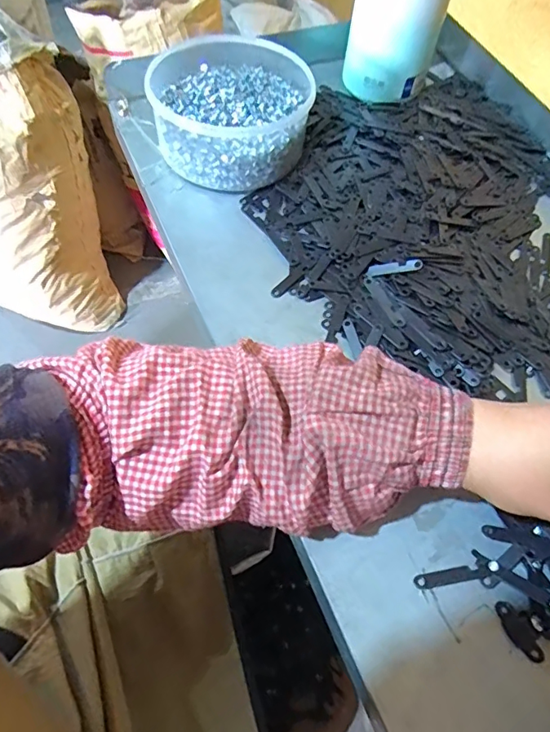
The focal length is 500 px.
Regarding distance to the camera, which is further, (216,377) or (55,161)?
(55,161)

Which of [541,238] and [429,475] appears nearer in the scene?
[429,475]

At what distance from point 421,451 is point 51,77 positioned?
1.327 meters

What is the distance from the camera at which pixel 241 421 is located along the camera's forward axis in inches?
11.01

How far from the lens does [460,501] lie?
1.087 feet

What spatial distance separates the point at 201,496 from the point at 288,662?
1.467ft

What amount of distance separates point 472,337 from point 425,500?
128 millimetres

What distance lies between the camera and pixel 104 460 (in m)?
0.280

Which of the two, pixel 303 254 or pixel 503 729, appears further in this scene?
pixel 303 254

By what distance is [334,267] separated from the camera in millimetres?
418

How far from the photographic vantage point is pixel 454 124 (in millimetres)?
517

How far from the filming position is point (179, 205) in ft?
1.520

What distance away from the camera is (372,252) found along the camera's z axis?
422 mm

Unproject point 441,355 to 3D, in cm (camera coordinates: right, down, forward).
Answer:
(12.3, -0.8, 37.2)

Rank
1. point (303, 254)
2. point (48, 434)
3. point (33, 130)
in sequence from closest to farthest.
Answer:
point (48, 434) → point (303, 254) → point (33, 130)

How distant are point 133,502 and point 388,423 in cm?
14.9

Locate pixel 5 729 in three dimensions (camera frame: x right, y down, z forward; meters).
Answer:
(-0.121, 0.164, 0.227)

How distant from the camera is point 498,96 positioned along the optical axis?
0.553m

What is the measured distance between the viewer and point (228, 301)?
404 mm

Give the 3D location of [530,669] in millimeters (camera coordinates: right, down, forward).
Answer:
(143, 170, 282)

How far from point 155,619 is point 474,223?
462mm

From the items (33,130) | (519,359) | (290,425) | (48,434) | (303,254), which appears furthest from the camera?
(33,130)

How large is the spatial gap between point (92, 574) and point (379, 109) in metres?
0.540
